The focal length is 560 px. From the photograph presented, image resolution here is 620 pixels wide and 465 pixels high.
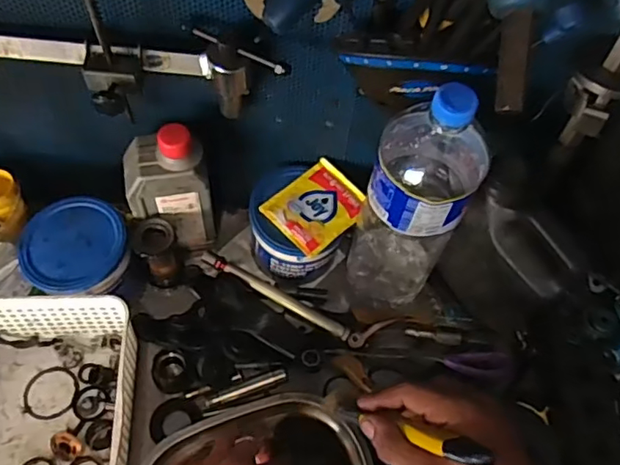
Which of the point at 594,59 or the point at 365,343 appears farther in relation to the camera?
the point at 365,343

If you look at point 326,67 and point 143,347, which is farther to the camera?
point 143,347

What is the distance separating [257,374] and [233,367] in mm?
27

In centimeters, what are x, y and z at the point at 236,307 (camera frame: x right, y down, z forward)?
(-7.9, 8.1, 60.4)

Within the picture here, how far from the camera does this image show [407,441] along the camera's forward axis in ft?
1.370

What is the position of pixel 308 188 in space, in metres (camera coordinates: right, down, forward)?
(-0.002, -0.047, 0.602)

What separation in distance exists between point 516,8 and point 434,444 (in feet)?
0.987

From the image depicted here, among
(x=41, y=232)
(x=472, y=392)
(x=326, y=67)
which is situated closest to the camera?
(x=472, y=392)

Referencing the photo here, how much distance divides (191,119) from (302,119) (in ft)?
0.362

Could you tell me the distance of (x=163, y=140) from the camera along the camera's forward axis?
51.5 centimetres

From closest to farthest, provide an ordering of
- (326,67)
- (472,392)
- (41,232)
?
(472,392) < (326,67) < (41,232)

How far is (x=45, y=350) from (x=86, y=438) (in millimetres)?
109

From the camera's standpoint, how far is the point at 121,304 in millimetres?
543

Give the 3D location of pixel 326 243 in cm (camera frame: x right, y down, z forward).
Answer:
(1.6, 1.2, 57.2)

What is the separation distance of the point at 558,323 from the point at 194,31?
46.4 centimetres

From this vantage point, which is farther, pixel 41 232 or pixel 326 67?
pixel 41 232

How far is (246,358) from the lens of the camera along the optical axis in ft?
1.919

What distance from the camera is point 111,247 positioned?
0.555 meters

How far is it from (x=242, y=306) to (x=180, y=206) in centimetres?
12.6

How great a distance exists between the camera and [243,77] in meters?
0.487

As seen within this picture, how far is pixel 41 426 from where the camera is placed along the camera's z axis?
55.4 centimetres

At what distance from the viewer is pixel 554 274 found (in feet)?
1.566

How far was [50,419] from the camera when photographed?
1.835ft
